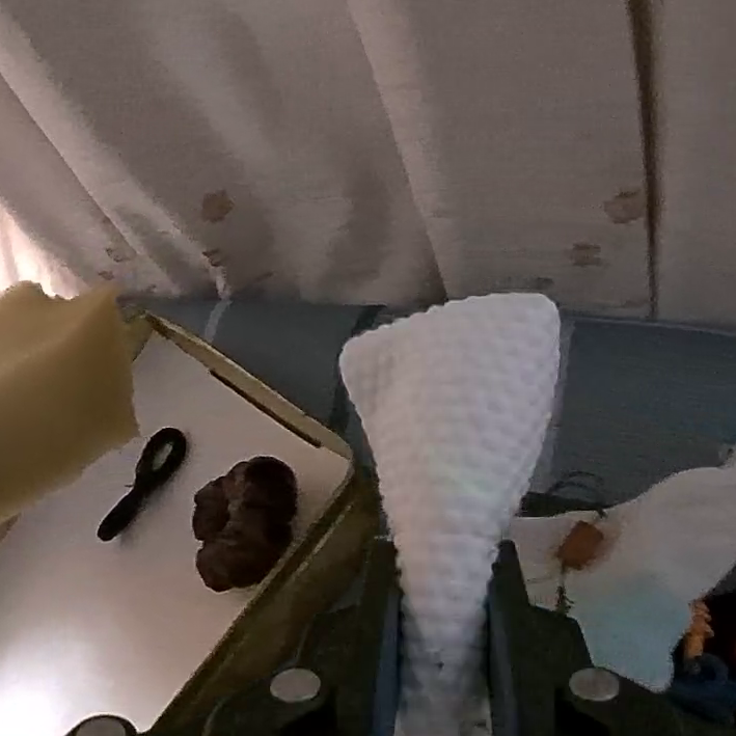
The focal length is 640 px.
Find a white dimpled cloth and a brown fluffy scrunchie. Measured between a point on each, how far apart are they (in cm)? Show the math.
White dimpled cloth: pixel (454, 386), depth ≈ 11.7 cm
Brown fluffy scrunchie: pixel (240, 513), depth ≈ 25.9 cm
Offset in the image plane ≈ 10.0 cm
Depth offset = 25.9 - 11.7 = 14.2 cm
Total distance = sqrt(offset in the image plane^2 + depth offset^2) = sqrt(10.0^2 + 14.2^2) = 17.4 cm
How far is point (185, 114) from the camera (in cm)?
27.4
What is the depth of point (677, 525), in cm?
21.6
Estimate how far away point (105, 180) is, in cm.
29.0
